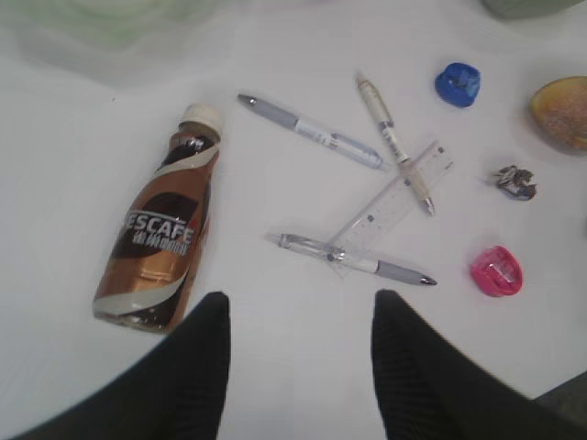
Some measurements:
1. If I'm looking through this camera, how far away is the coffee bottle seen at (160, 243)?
around 29.1 cm
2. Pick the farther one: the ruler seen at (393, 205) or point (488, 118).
point (488, 118)
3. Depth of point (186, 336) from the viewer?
around 9.3 cm
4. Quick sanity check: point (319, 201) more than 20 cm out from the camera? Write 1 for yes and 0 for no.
1
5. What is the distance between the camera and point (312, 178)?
around 39.2 cm
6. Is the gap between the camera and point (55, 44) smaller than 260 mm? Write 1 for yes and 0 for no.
0
